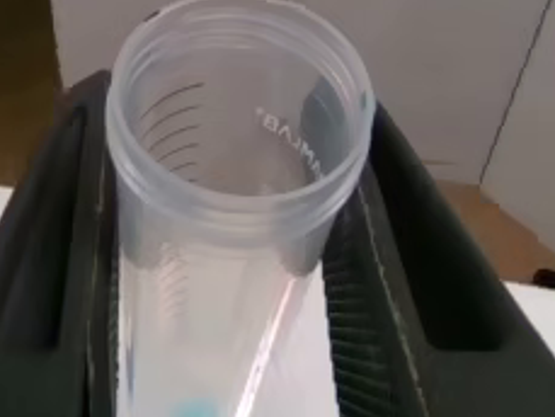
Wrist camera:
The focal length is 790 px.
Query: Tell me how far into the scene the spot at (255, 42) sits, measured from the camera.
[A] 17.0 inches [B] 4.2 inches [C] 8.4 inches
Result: [B] 4.2 inches
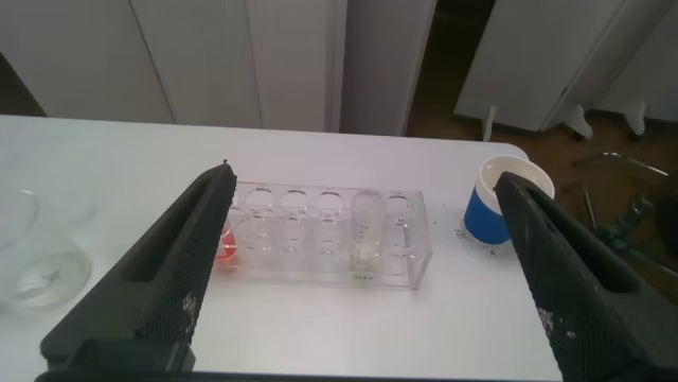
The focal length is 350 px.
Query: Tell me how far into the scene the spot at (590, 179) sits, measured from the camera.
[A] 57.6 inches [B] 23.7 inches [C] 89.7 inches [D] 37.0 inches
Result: [A] 57.6 inches
